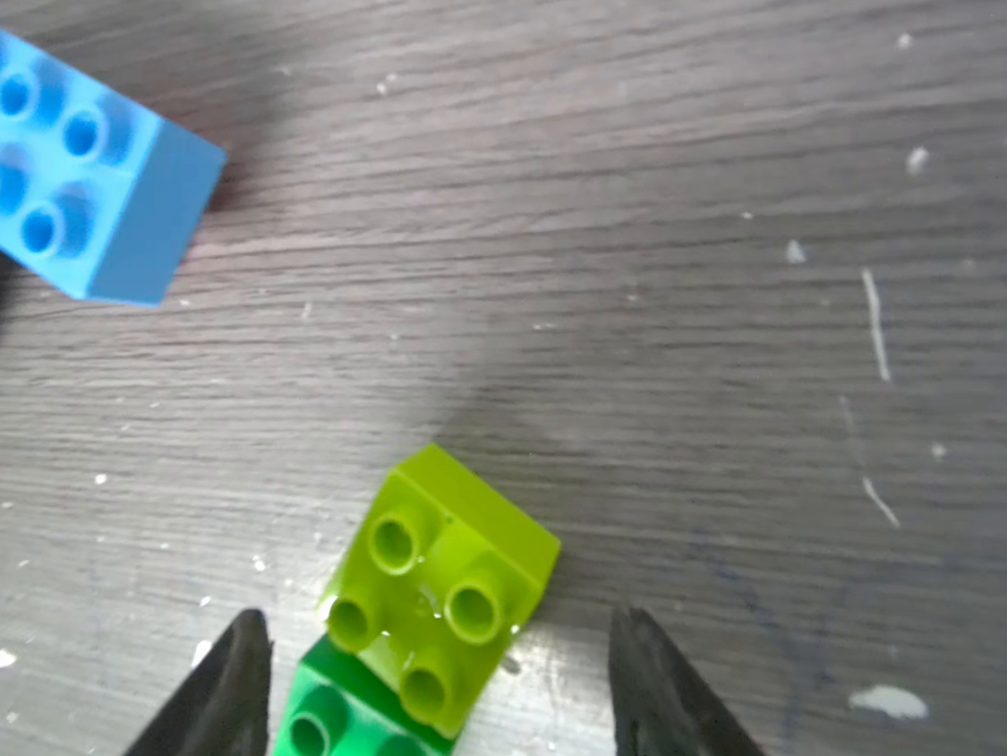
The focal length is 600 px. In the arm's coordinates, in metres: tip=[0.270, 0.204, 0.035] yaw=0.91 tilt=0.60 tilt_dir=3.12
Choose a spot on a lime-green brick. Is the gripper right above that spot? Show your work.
Lime-green brick: at (448, 582)
Where the gripper would land: (466, 637)
Offset right in the picture ~ -0.004 m
Offset up in the picture ~ 0.007 m
Picture right, in the arm's axes = (cos(yaw), sin(yaw)) = (cos(0.91), sin(0.91)) = (0.614, 0.790)
Picture up, in the arm's axes = (-sin(yaw), cos(yaw)) = (-0.790, 0.614)
Move = offset right * picture right + offset up * picture up = -0.004 * (0.614, 0.790) + 0.007 * (-0.790, 0.614) = (-0.008, 0.001) m
New position = tip + move = (0.270, 0.204) + (-0.008, 0.001) = (0.262, 0.205) m
Distance to move = sqrt((-0.008)**2 + 0.001**2) = 0.008 m
Lined up (within 0.02 m)? 0.008 < 0.02, so yes
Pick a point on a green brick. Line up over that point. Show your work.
Green brick: at (346, 752)
Where the gripper would land: (466, 637)
Offset right in the picture ~ -0.022 m
Offset up in the picture ~ -0.024 m
Picture right, in the arm's axes = (cos(yaw), sin(yaw)) = (cos(0.91), sin(0.91)) = (0.614, 0.790)
Picture up, in the arm's axes = (-sin(yaw), cos(yaw)) = (-0.790, 0.614)
Move = offset right * picture right + offset up * picture up = -0.022 * (0.614, 0.790) + (-0.024) * (-0.790, 0.614) = (0.005, -0.032) m
New position = tip + move = (0.270, 0.204) + (0.005, -0.032) = (0.275, 0.172) m
Distance to move = sqrt(0.005**2 + (-0.032)**2) = 0.032 m
Lined up before the move (within 0.02 m)? 0.032 >= 0.02, so no
